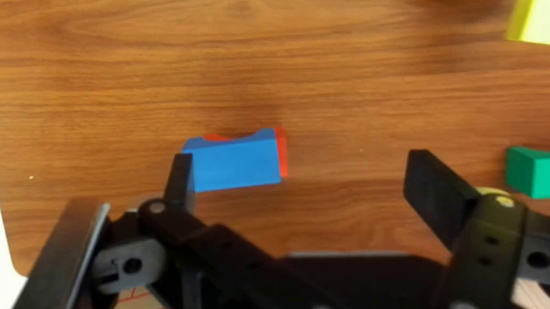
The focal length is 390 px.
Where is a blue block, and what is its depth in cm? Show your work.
Pixel: (233, 163)
Edge pixels: (228, 139), (234, 187)
Span in the image = √((234 - 228)² + (187 - 139)²) = 48 px
Real span ≈ 3.2 cm
Distance = focal length × real span / span in the image = 390 × 3.2 / 48 = 26.0 cm
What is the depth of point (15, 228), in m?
0.345
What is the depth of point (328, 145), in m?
0.311
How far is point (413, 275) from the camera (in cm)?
8.8
